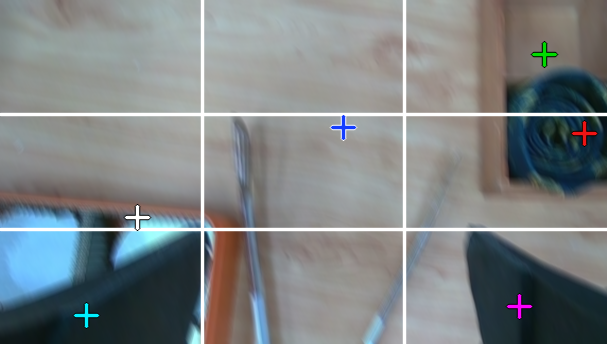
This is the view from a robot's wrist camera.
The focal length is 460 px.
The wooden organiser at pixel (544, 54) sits 38 cm from the camera.
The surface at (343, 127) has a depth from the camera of 40 cm.
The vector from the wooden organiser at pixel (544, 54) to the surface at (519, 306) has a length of 36 cm.
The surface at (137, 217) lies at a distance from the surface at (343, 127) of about 18 cm.
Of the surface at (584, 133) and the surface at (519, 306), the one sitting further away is the surface at (584, 133).
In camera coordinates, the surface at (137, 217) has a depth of 38 cm.
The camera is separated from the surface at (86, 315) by 9 cm.
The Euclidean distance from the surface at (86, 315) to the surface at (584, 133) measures 36 cm.
